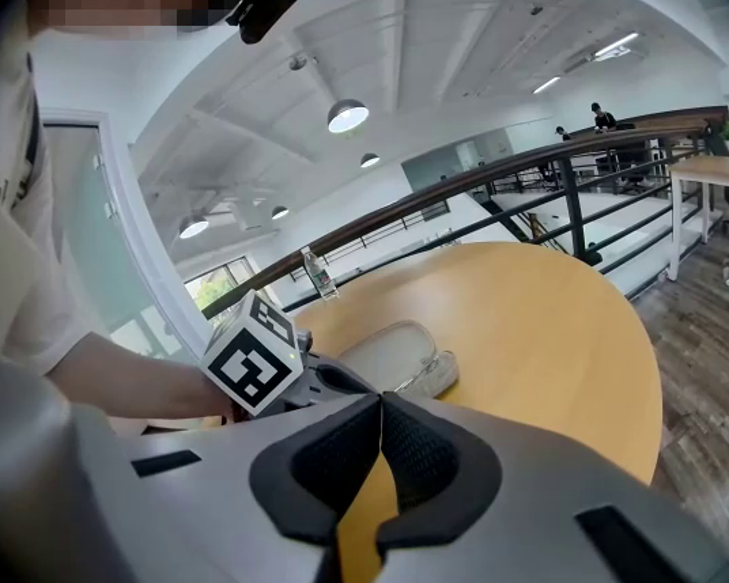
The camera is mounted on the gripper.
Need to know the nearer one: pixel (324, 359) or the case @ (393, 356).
Between the case @ (393, 356) and pixel (324, 359), the nearer to the camera turns out to be pixel (324, 359).

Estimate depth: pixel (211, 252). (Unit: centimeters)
Seen from the camera, pixel (211, 252) lies at a depth of 413.0 centimeters.

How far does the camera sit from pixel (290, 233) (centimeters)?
Pixel (290, 233) sits 624.2 centimeters from the camera.

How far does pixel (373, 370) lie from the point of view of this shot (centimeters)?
The range from the camera to pixel (373, 370) is 28.9 centimeters.

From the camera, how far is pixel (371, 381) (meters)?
Pixel (371, 381) appears at a camera distance of 0.279 meters.

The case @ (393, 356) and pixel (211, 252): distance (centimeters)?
The straight-line distance between the case @ (393, 356) and pixel (211, 252) is 530.3 centimeters.

